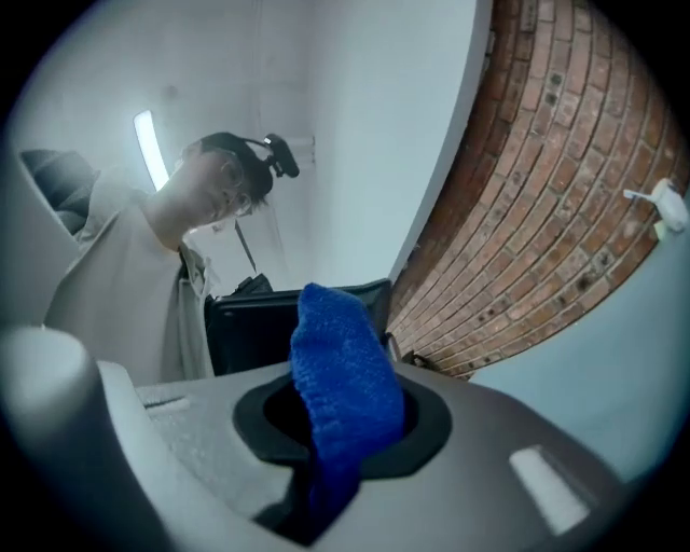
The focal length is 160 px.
<question>checking depth order, pixel column 335, row 276 or pixel column 466, row 348 nearer the camera?</question>
<answer>Pixel column 466, row 348, by the look of it.</answer>
<question>Which one is closer up, pixel column 228, row 236 or pixel column 465, row 358?</question>
<answer>Closer: pixel column 465, row 358</answer>
<question>Which one's nearer, pixel column 317, row 155 or pixel column 444, row 360?</question>
<answer>It looks like pixel column 444, row 360 is nearer.</answer>
